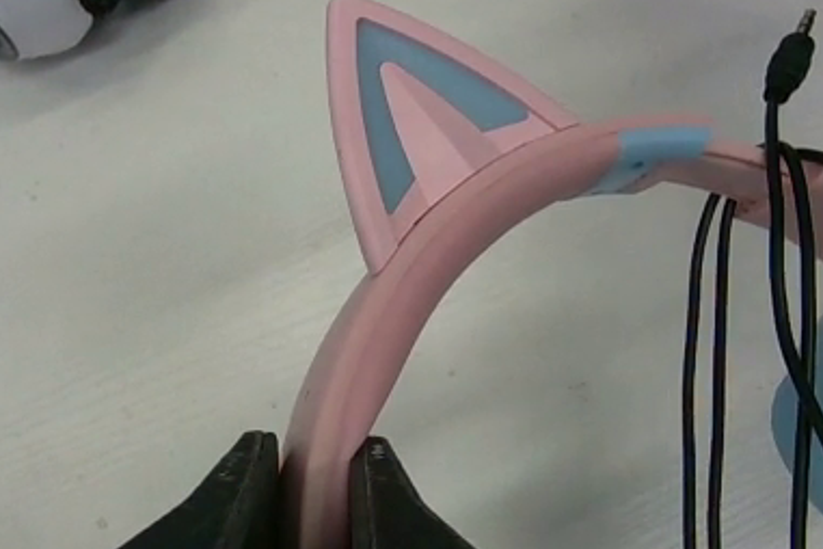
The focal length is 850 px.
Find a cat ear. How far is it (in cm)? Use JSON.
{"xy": [424, 111], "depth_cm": 15.1}
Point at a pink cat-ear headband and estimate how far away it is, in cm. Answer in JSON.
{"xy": [454, 152], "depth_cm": 15.0}
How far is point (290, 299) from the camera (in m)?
0.36
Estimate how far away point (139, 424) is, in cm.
35.1
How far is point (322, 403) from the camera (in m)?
0.14
